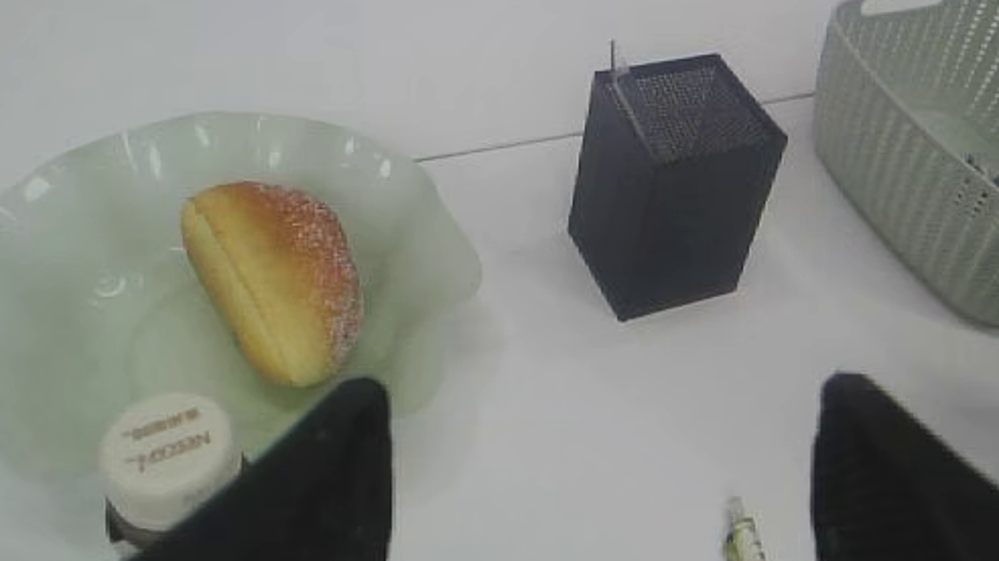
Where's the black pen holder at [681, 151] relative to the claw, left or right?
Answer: I'm going with right.
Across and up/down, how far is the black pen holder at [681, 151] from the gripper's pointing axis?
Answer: You'd move 3.8 centimeters right and 7.5 centimeters down.
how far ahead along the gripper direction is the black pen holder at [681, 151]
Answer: I'd say 32.3 centimeters.
